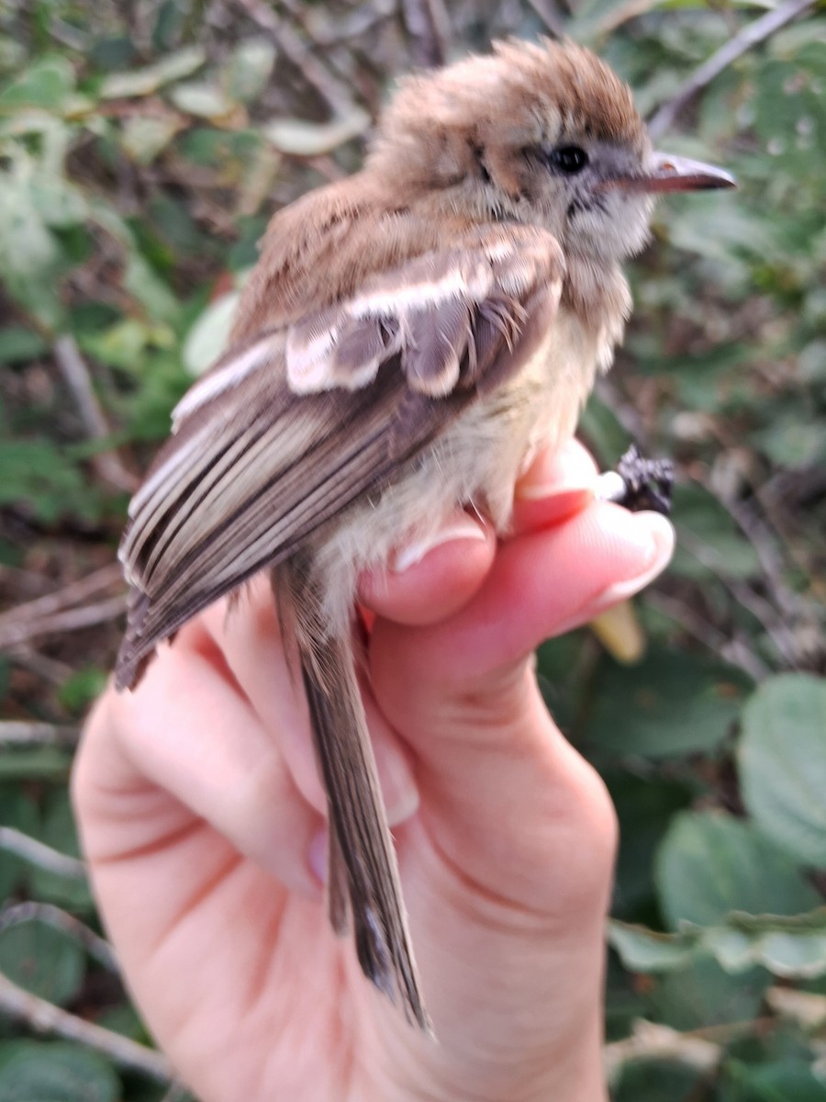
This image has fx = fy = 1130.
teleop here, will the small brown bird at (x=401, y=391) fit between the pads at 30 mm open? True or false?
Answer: False.
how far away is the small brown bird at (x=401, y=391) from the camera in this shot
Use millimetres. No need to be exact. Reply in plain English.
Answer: Measured from the camera, the small brown bird at (x=401, y=391) is 135 mm away.
